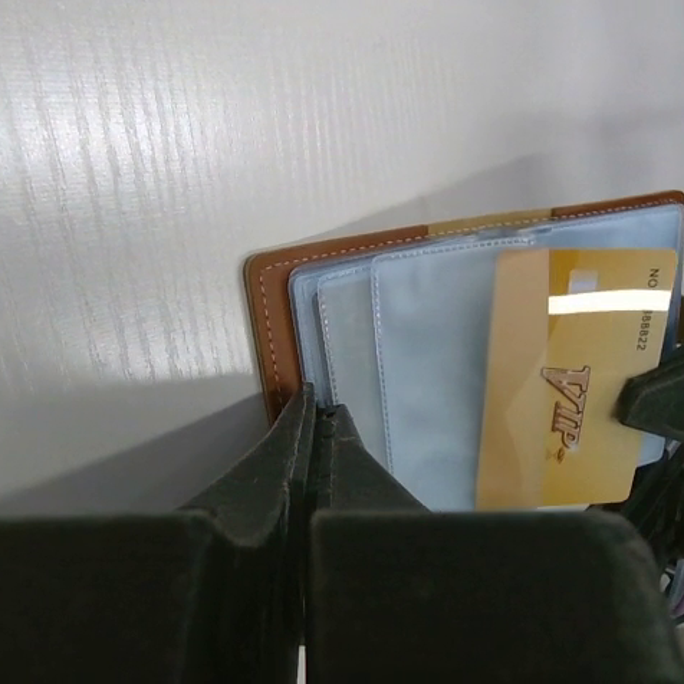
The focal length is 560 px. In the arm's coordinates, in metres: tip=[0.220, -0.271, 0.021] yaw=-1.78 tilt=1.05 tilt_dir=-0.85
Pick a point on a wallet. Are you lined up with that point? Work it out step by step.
Wallet: at (378, 318)
Spot straight below the gripper: (302, 411)
Gap right in the image ≈ 0.015 m
Gap up in the image ≈ 0.026 m
Image right, in the arm's axes = (cos(yaw), sin(yaw)) = (cos(-1.78), sin(-1.78)) = (-0.208, -0.978)
Image up, in the arm's axes = (-sin(yaw), cos(yaw)) = (0.978, -0.208)
Move = gap right * image right + gap up * image up = 0.015 * (-0.208, -0.978) + 0.026 * (0.978, -0.208) = (0.022, -0.020) m
Target = tip + move = (0.220, -0.271) + (0.022, -0.020) = (0.242, -0.291) m
Length of the move = sqrt(0.022^2 + (-0.020)^2) = 0.030 m
Lined up (within 0.02 m)? 0.030 >= 0.02, so no
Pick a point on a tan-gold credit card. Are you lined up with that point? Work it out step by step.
Tan-gold credit card: at (579, 316)
Spot straight below the gripper: (302, 411)
Gap right in the image ≈ 0.064 m
Gap up in the image ≈ 0.026 m
Image right, in the arm's axes = (cos(yaw), sin(yaw)) = (cos(-1.78), sin(-1.78)) = (-0.208, -0.978)
Image up, in the arm's axes = (-sin(yaw), cos(yaw)) = (0.978, -0.208)
Move = gap right * image right + gap up * image up = 0.064 * (-0.208, -0.978) + 0.026 * (0.978, -0.208) = (0.012, -0.068) m
Target = tip + move = (0.220, -0.271) + (0.012, -0.068) = (0.232, -0.339) m
Length of the move = sqrt(0.012^2 + (-0.068)^2) = 0.069 m
Lined up (within 0.02 m)? 0.069 >= 0.02, so no
